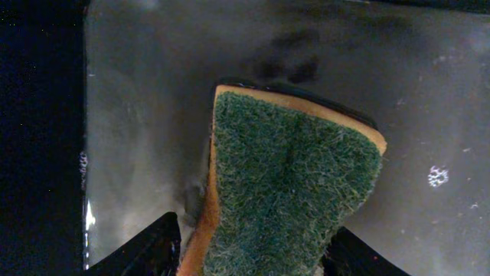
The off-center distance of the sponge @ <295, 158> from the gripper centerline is 16mm to the right.
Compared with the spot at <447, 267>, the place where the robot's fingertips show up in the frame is higher.
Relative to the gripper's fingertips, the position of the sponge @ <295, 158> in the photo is higher.
